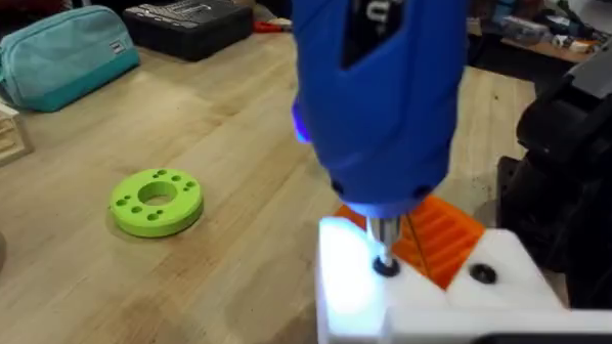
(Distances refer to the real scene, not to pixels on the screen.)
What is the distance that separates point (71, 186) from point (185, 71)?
0.333m

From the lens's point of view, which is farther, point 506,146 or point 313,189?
point 506,146

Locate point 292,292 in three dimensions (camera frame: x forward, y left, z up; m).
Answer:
(0.330, 0.012, -0.107)

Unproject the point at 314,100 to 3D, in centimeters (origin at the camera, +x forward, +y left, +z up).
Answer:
(12.3, -0.3, 2.3)

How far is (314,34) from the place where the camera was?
0.114 metres

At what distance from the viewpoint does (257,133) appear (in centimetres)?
53.0

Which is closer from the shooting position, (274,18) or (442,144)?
(442,144)

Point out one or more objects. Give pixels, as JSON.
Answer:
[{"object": "holder", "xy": [408, 295]}]

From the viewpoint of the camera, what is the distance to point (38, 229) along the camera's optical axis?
34.8 cm

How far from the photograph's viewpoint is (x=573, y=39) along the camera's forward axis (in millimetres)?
1722

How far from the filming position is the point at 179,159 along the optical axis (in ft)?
1.511

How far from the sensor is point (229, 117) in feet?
1.826

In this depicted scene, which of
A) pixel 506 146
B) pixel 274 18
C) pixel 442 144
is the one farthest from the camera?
pixel 274 18

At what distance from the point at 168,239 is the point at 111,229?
5.6 cm

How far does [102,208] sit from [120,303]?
12.1 cm

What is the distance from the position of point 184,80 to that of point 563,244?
1.903 ft

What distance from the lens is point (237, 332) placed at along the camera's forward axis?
0.966 ft

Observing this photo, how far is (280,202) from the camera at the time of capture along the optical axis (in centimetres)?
42.2
